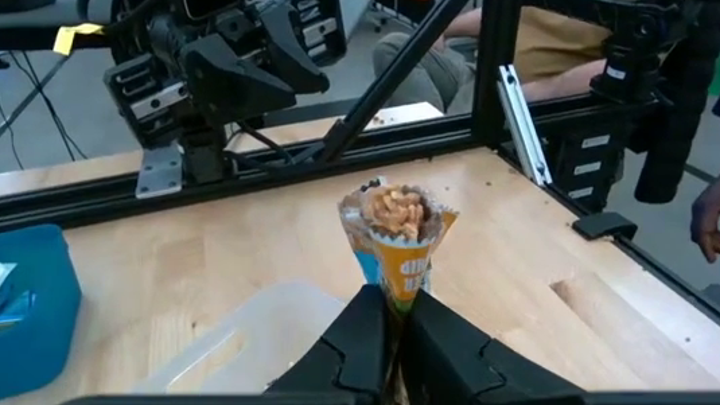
Find the distance between the surface at (588, 185) and the camera.
[1] 10.8 inches
[2] 6.8 inches
[3] 17.0 inches
[4] 26.8 inches
Answer:
[4]
Please report the distance between the lens and the surface at (622, 404).
[1] 1.4 inches
[2] 0.7 inches
Answer:
[1]
Along the viewing direction, how far away is the surface at (393, 306)?
[1] 3.6 inches
[2] 6.7 inches
Answer:
[1]
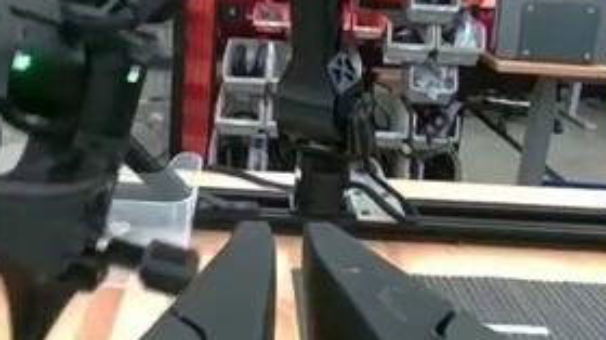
Find the distance between the surface at (249, 98) and the camera.
[1] 171.3 inches
[2] 313.3 inches
[3] 93.7 inches
Answer:
[3]
Please report the distance between the lens and the surface at (61, 230).
[1] 27.2 inches
[2] 13.7 inches
Answer:
[2]
Along the viewing direction, how far away is the surface at (399, 40)?
[1] 252.9 inches
[2] 421.5 inches
[3] 91.1 inches
[4] 151.8 inches
Answer:
[3]
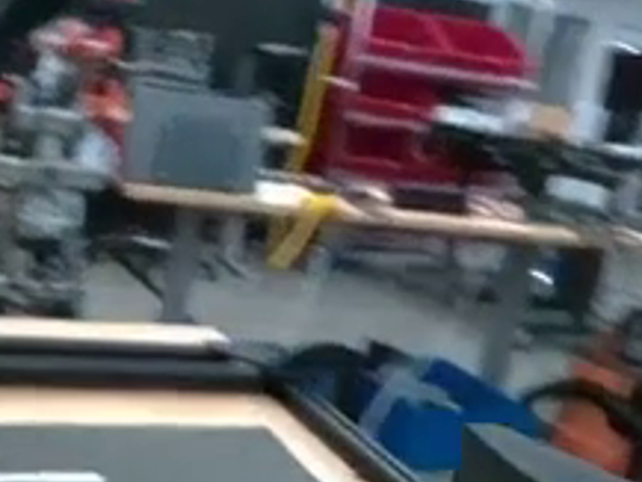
Find the distance between the surface at (622, 406) and the camera.
[1] 48.4 inches
[2] 176.1 inches
[3] 74.4 inches
[4] 114.5 inches
Answer:
[4]
Please report the distance between the lens and the surface at (468, 28).
[1] 123.2 inches
[2] 70.8 inches
[3] 214.3 inches
Answer:
[3]
Along the viewing direction, how far away is the surface at (181, 113)?
[1] 61.8 inches
[2] 40.1 inches
[3] 95.2 inches
Answer:
[3]
